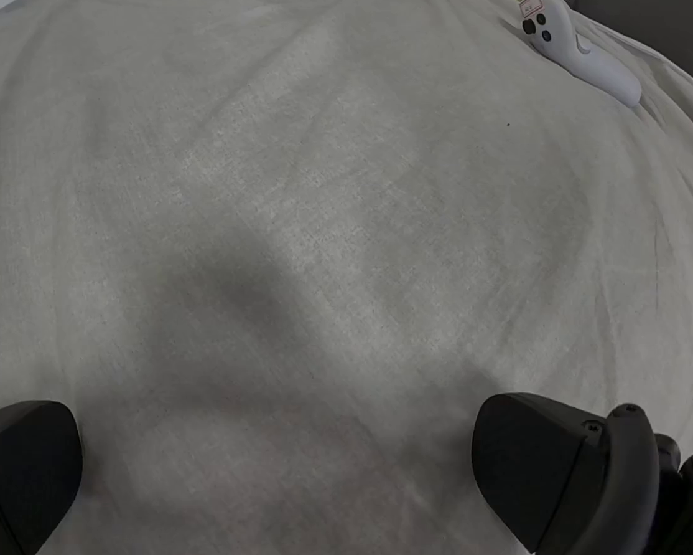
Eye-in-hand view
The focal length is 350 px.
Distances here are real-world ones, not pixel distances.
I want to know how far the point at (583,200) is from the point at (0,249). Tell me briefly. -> Roughly 27.9 cm.
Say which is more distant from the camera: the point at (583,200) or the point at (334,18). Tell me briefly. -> Farther: the point at (334,18)
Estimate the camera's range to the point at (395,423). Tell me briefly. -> I'd estimate 10.0 cm.
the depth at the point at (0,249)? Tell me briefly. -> 9.7 cm or so.
